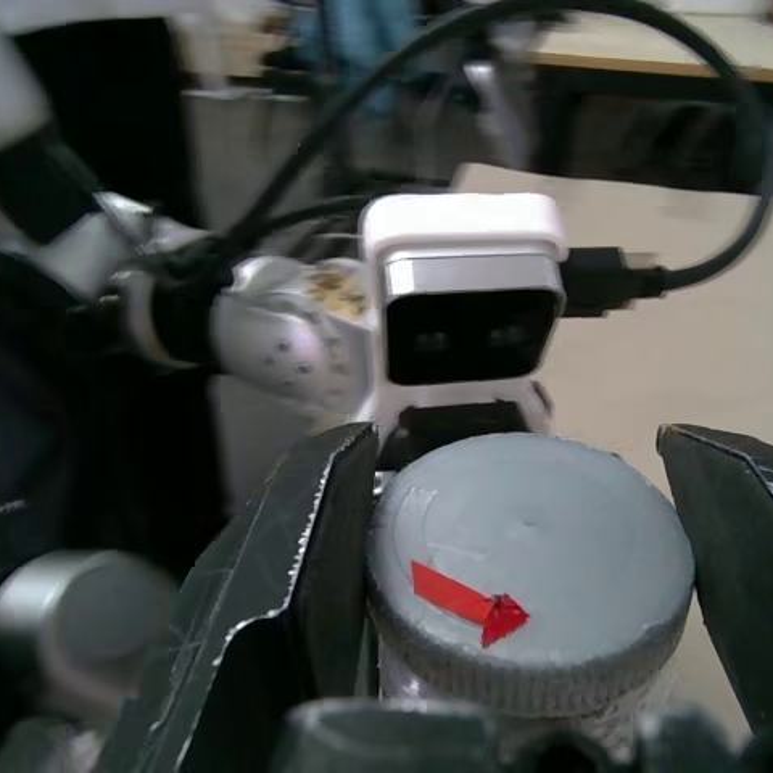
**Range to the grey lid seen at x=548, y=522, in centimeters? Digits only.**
8.9

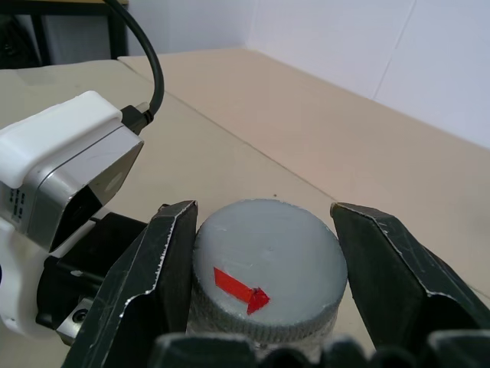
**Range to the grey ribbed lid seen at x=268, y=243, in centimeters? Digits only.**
8.8

